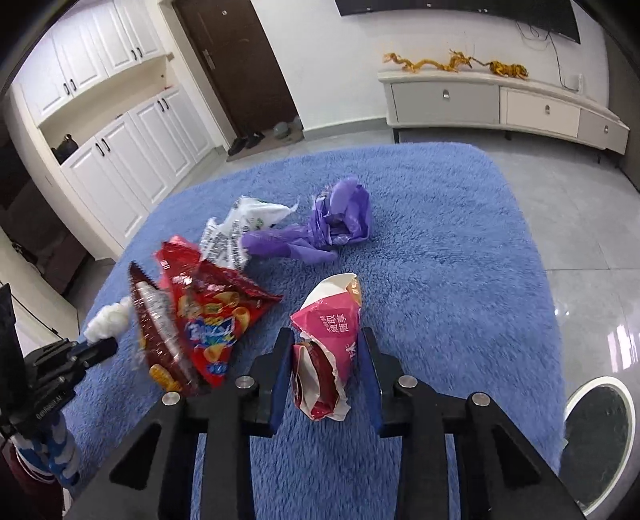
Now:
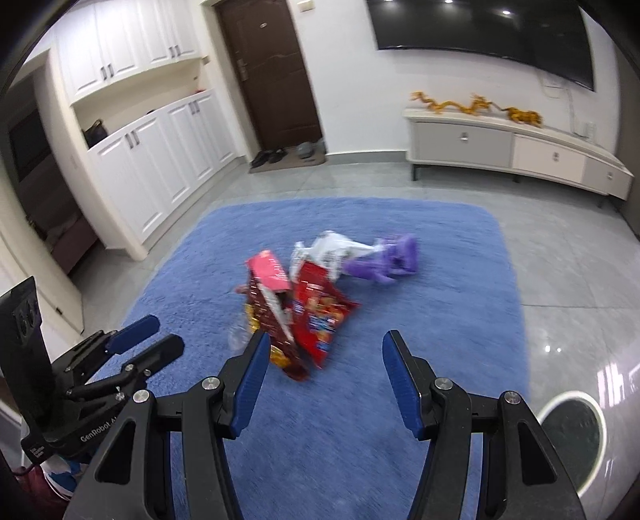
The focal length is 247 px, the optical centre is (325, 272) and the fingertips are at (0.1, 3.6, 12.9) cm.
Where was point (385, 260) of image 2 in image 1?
[316, 224]
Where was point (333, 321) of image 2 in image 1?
[233, 326]
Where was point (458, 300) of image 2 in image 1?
[444, 277]
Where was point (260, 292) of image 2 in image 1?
[139, 296]
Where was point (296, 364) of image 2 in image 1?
[190, 390]
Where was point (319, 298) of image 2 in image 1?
[204, 297]
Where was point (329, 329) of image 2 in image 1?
[223, 341]
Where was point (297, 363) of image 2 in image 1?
[190, 388]
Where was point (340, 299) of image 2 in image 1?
[249, 292]
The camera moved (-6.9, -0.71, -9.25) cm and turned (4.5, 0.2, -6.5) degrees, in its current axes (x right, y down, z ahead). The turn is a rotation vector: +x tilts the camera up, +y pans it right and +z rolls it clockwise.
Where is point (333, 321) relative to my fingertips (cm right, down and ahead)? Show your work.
In image 1: (233, 326)
Lens distortion: small
With the camera's turn undone = (233, 326) rotated by (-4.5, -0.2, 6.5) degrees = (224, 336)
Shift in x = 224 - 333 = -109 px
Pixels from centre = 224 - 325 = -101 px
Depth = (focal length * move right - pixels from centre * move ahead) / shift = (247 * (-6.9) - (-101) * (-9.25)) / (-109) = (-1704.3 - 934.25) / (-109) = -2638.55 / (-109) = 24.2 cm
Right of the camera = (x - centre x) * depth / focal length = (333 - 325) * 24.2 / 247 = 0.8 cm
Down from the camera = (y - centre y) * depth / focal length = (321 - 272) * 24.2 / 247 = 4.8 cm
From the fingertips = (right, down, depth) - fingertips = (0.8, 4.8, 24.2) - (0.1, 3.6, 12.9) = (0.7, 1.2, 11.3) cm
Would the fingertips close on that exact spot? no
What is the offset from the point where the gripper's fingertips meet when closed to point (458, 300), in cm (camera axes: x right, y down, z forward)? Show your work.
In image 1: (444, 277)
Lens distortion: too large to triangulate
Depth ~ 23.7 cm
Right of the camera ~ 14.2 cm
Down from the camera ~ 3.0 cm
From the fingertips = (right, down, depth) - fingertips = (14.2, 3.0, 23.7) - (0.1, 3.6, 12.9) = (14.1, -0.6, 10.8) cm
Would the fingertips close on that exact spot? no
